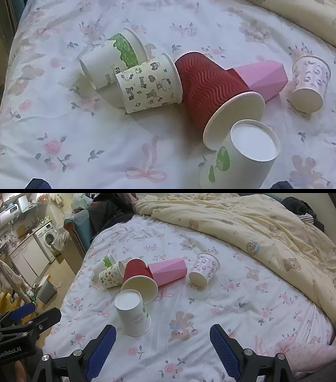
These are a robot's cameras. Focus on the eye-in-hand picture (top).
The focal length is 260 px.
Checking the red ribbed cup near (217, 94) against the pale pink printed cup near (310, 85), the farther from the camera turns out to be the pale pink printed cup.
The width across the cream patterned cup near (149, 87) works out to 0.072 meters.
